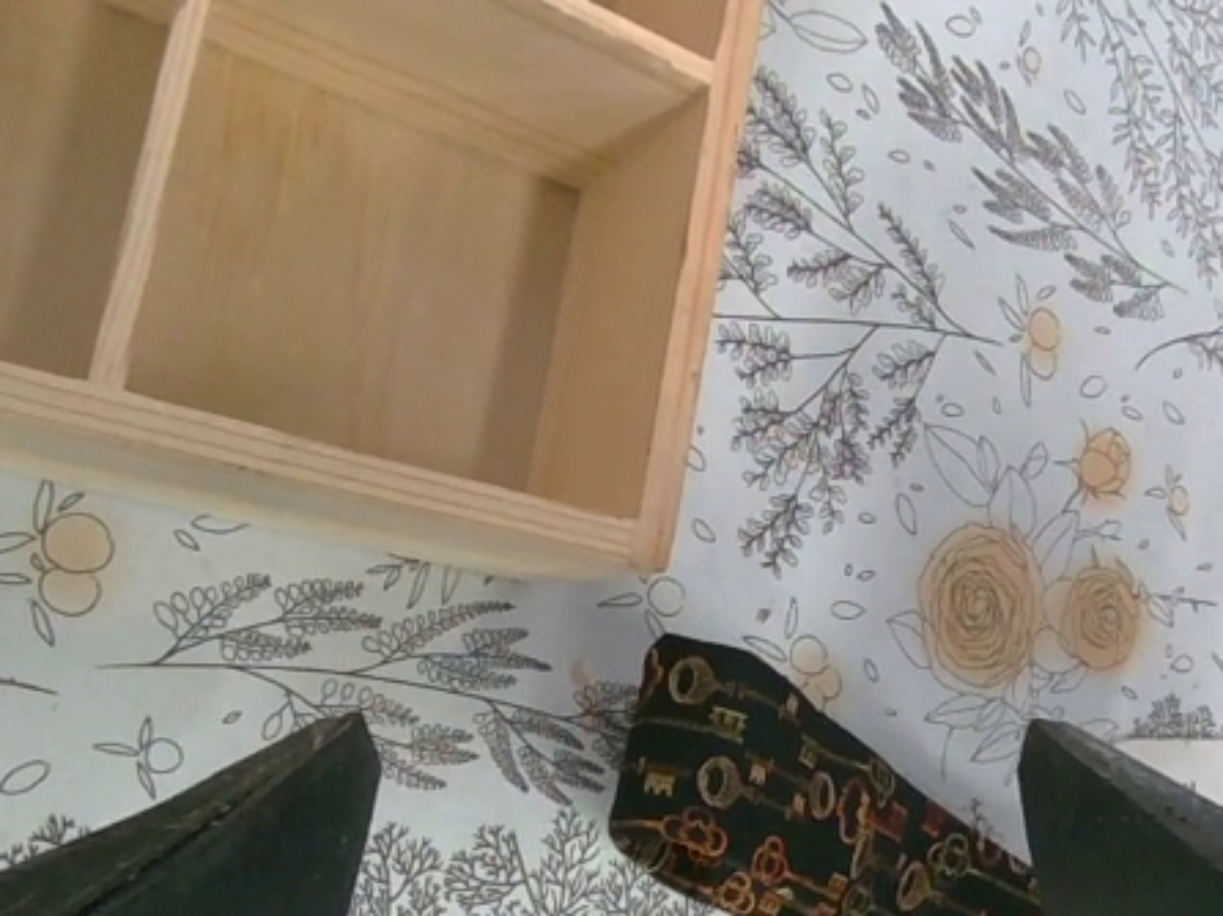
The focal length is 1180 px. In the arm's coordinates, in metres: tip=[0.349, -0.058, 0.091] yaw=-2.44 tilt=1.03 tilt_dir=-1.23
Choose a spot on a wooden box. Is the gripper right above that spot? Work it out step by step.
Wooden box: pixel (209, 218)
Going straight down, the gripper lands at: (472, 721)
Offset right in the picture: about -0.049 m
Offset up in the picture: about 0.083 m
Picture right, in the arm's axes = (cos(yaw), sin(yaw)) = (cos(-2.44), sin(-2.44)) = (-0.764, -0.645)
Picture up, in the arm's axes = (-sin(yaw), cos(yaw)) = (0.645, -0.764)
Move = offset right * picture right + offset up * picture up = -0.049 * (-0.764, -0.645) + 0.083 * (0.645, -0.764) = (0.091, -0.032) m
New position = tip + move = (0.349, -0.058) + (0.091, -0.032) = (0.440, -0.090) m
Length of the move = sqrt(0.091^2 + (-0.032)^2) = 0.096 m
Lined up (within 0.02 m)? 0.096 >= 0.02, so no
